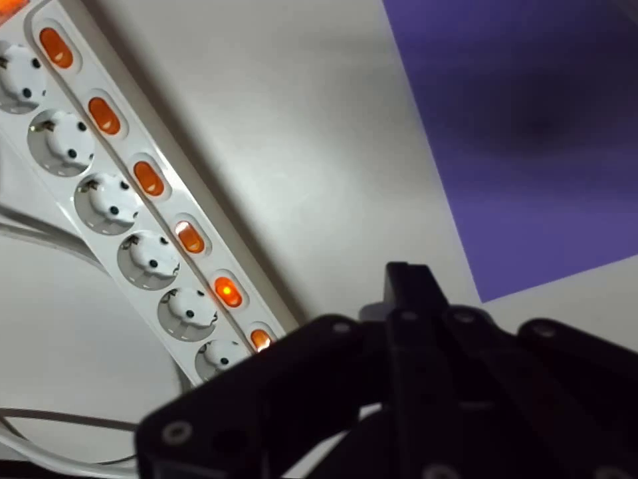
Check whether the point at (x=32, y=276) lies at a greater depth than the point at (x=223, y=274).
Yes

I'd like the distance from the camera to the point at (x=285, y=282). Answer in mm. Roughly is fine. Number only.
344

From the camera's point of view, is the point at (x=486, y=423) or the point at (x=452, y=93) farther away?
point at (x=452, y=93)

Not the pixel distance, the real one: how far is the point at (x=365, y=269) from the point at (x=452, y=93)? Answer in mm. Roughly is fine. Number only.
127

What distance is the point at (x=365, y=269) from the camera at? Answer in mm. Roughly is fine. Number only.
338

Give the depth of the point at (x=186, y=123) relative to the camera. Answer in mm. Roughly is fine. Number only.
313

